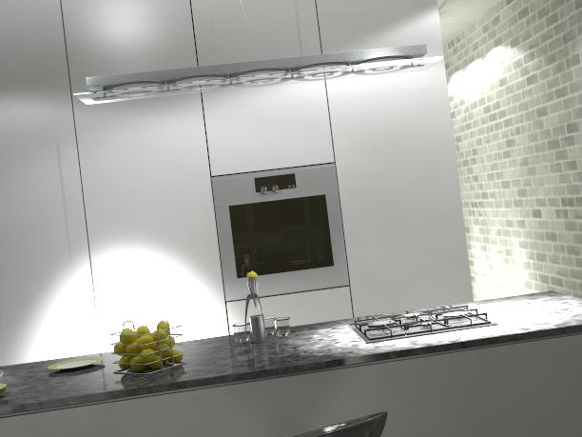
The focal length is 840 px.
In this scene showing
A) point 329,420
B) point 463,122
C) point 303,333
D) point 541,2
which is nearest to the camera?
point 329,420

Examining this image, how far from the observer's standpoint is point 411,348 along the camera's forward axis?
2871 mm

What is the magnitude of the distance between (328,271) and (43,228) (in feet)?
5.17

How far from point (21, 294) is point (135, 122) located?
111 cm

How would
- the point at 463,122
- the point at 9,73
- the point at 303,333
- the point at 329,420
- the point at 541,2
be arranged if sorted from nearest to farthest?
the point at 329,420, the point at 303,333, the point at 9,73, the point at 541,2, the point at 463,122

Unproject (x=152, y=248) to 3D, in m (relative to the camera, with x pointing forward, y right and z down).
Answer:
(4.70, -0.76, 0.16)

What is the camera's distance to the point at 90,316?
4.68m

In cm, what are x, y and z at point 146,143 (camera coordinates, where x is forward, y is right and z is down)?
(469, -79, -42)

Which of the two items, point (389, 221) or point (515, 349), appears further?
point (389, 221)

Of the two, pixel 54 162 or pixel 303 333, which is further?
pixel 54 162

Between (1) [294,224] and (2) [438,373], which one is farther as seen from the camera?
(1) [294,224]

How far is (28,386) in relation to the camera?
311 cm

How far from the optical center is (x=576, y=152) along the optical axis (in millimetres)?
5762

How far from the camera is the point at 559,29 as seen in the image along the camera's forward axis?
5778 millimetres

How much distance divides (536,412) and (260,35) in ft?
8.83

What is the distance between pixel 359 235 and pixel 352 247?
0.25 ft

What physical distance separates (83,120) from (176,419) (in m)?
2.33

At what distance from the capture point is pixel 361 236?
477 centimetres

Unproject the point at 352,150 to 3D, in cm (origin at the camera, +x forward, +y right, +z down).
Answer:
(476, 35, -38)

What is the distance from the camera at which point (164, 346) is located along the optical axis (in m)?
3.10

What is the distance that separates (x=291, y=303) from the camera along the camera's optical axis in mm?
4750

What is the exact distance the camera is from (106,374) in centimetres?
313

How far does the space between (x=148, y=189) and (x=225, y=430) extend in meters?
2.13
